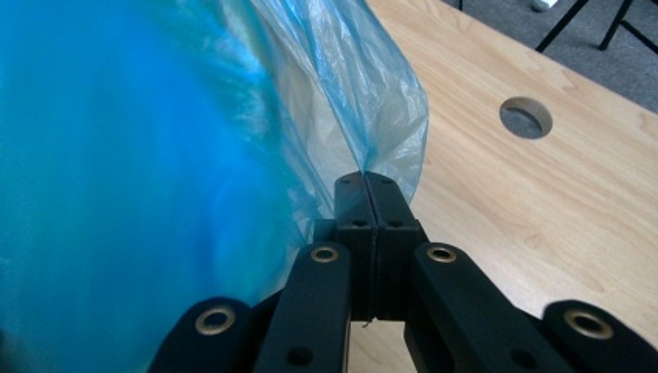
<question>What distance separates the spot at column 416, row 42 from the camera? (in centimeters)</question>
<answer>In camera coordinates, the spot at column 416, row 42 has a depth of 36.5 centimeters.</answer>
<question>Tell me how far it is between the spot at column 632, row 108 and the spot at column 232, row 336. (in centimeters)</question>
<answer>Straight-line distance, the spot at column 632, row 108 to the spot at column 232, row 336: 42.8 centimeters.</answer>
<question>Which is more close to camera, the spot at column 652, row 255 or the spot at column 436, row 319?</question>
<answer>For the spot at column 652, row 255 versus the spot at column 436, row 319, closer to the camera is the spot at column 436, row 319.</answer>
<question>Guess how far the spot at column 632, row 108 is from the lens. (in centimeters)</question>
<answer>From where the picture was taken, the spot at column 632, row 108 is about 32.7 centimeters away.</answer>
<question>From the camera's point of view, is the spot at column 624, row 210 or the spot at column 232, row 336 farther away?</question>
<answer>Between the spot at column 232, row 336 and the spot at column 624, row 210, the more distant from the lens is the spot at column 624, row 210.</answer>
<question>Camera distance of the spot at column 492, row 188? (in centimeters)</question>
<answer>The camera depth at the spot at column 492, row 188 is 29.3 centimeters.</answer>
